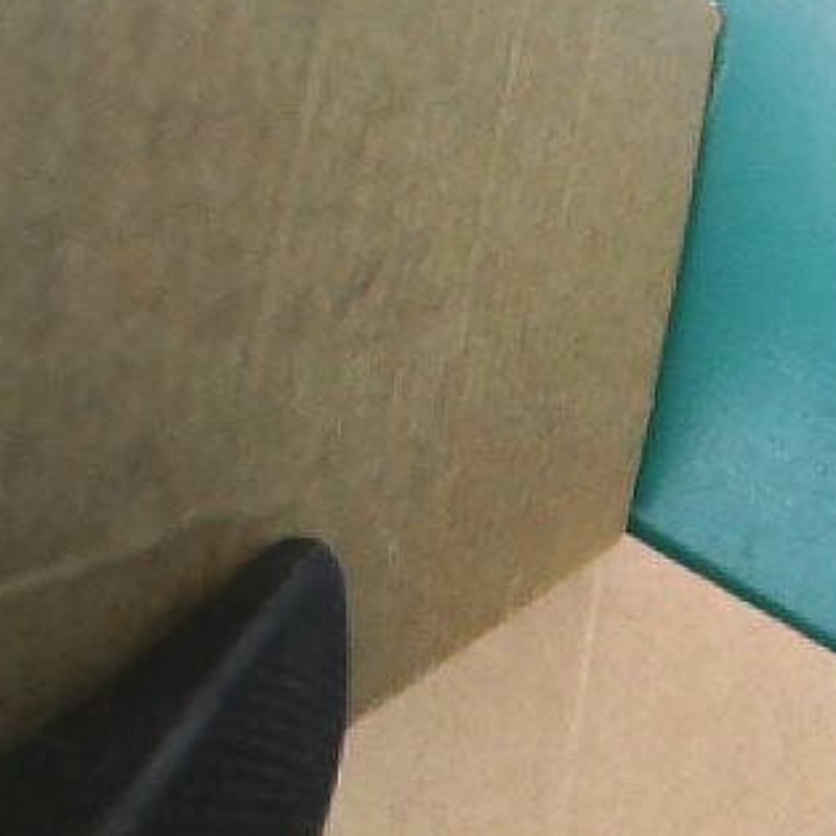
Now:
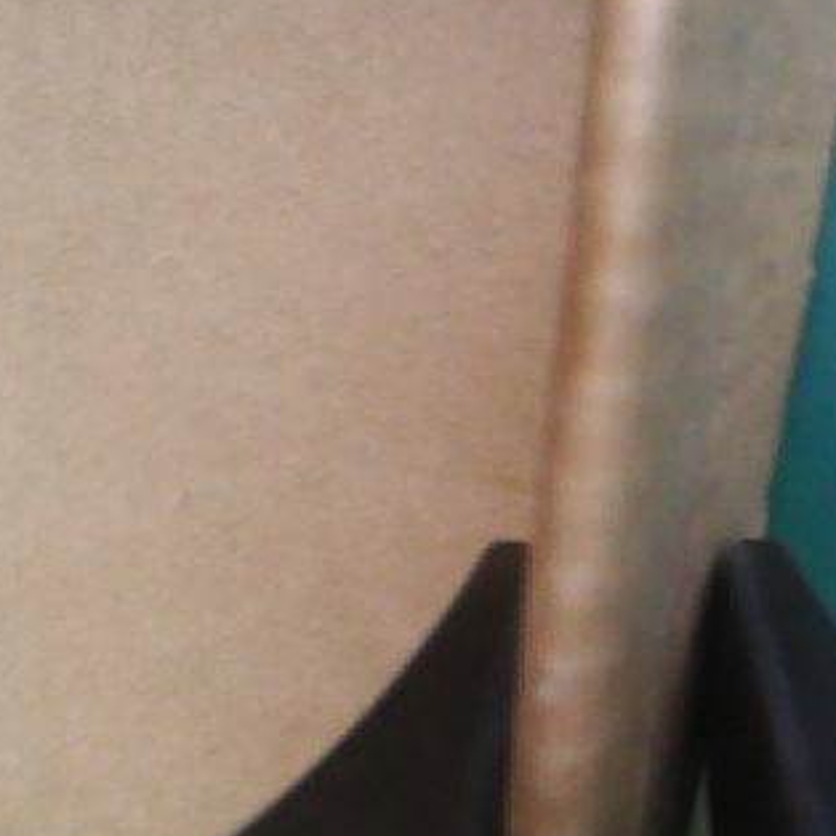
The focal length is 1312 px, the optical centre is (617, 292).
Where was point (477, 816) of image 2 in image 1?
on the gripper
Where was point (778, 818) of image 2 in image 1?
on the gripper
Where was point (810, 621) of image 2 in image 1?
on the gripper
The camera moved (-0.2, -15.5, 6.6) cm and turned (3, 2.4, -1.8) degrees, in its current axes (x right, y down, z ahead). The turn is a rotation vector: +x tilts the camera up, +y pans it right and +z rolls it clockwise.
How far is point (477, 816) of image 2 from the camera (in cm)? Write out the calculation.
Match in image 1: it moves with the camera, so can't triangulate
Depth ≈ 7.6 cm
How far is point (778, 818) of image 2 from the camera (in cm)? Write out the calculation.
Match in image 1: it moves with the camera, so can't triangulate
Depth ≈ 8.3 cm
